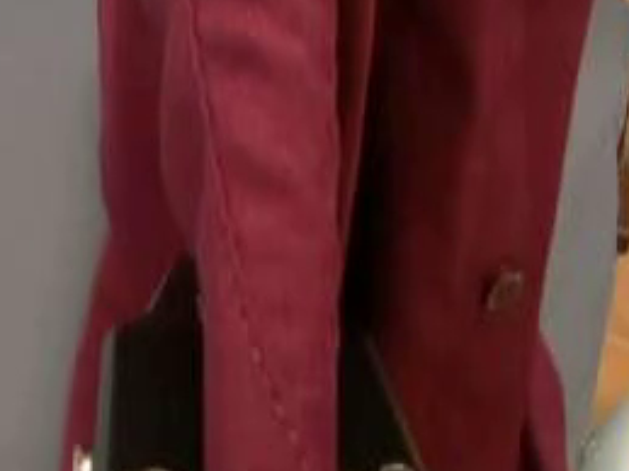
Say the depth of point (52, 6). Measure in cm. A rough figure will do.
about 75 cm
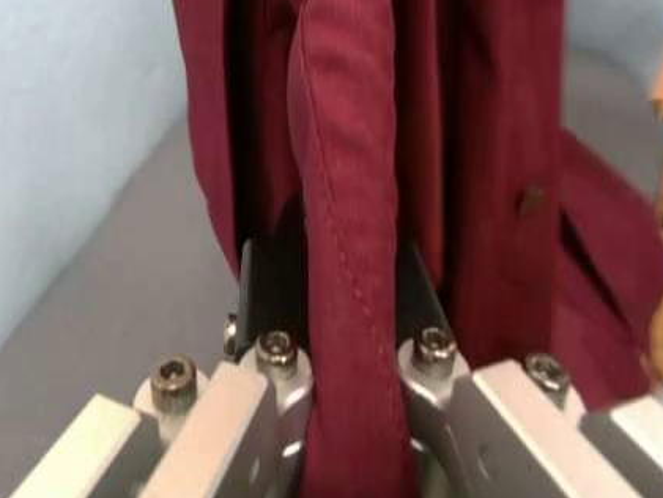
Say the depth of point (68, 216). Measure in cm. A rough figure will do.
about 63 cm
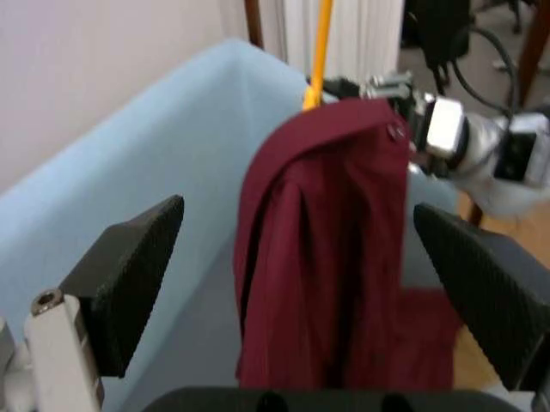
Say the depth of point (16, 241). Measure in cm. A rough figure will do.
about 45 cm
